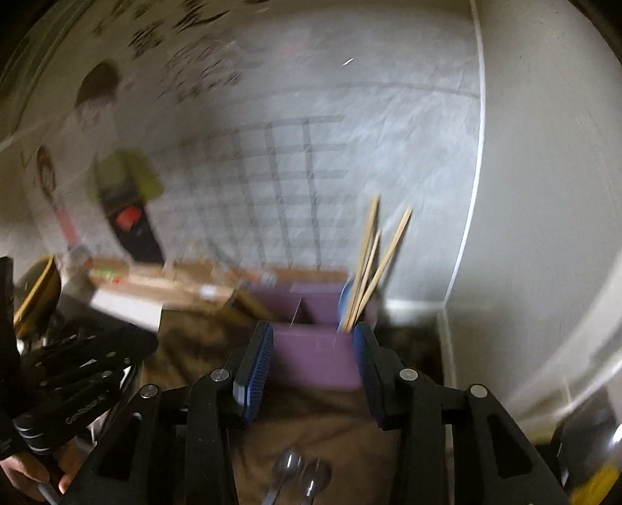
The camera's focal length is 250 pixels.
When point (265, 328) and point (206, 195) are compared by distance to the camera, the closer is point (265, 328).
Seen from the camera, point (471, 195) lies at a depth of 22.7 centimeters.
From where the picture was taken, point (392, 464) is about 19.3 centimeters away.
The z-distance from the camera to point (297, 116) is 22.3 centimeters.
